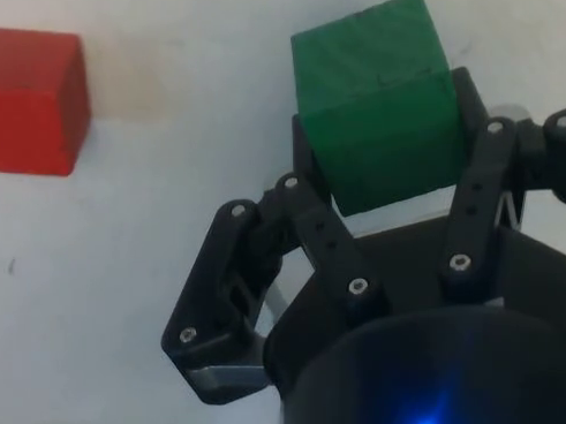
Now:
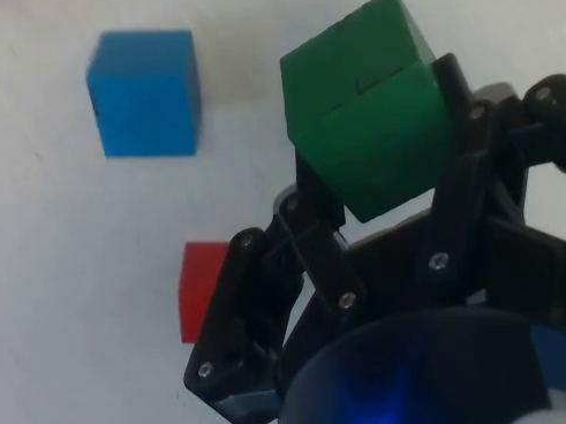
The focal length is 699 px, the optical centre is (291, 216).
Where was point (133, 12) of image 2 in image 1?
out of view
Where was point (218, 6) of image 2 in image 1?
out of view
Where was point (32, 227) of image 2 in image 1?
out of view
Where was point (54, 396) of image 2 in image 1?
out of view
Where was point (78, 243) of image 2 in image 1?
out of view
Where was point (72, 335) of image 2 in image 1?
out of view
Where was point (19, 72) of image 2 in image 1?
out of view
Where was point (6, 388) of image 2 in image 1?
out of view
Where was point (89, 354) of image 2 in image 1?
out of view
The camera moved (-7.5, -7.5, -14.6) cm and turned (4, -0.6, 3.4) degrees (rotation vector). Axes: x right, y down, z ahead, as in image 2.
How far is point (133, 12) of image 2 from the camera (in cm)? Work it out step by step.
Same point in image 1: out of view, so can't triangulate
Depth by eye ≈ 37.8 cm
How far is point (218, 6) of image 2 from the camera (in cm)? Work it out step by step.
Same point in image 1: out of view, so can't triangulate
Depth by eye ≈ 37.7 cm
